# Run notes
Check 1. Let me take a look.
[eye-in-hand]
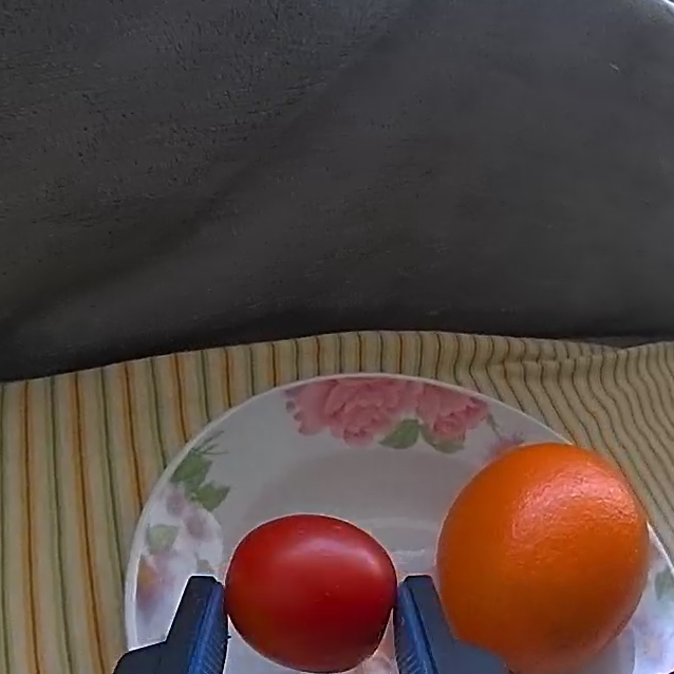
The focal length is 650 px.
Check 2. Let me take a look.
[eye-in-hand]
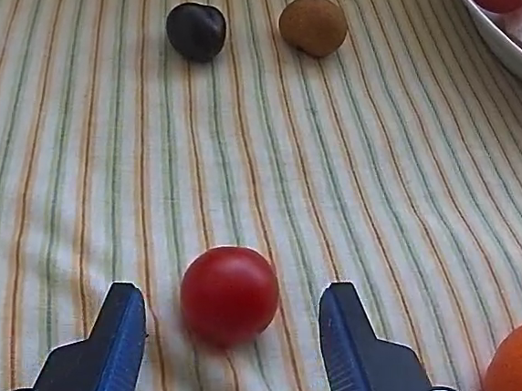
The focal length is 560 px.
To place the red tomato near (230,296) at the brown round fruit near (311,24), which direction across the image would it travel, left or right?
right
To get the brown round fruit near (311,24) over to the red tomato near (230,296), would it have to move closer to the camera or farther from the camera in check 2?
closer
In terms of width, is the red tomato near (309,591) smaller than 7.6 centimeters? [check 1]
Yes.
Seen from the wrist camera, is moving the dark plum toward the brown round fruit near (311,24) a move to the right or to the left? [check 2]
right
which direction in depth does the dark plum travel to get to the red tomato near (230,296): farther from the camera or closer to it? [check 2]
closer
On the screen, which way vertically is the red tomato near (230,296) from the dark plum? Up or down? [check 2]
down
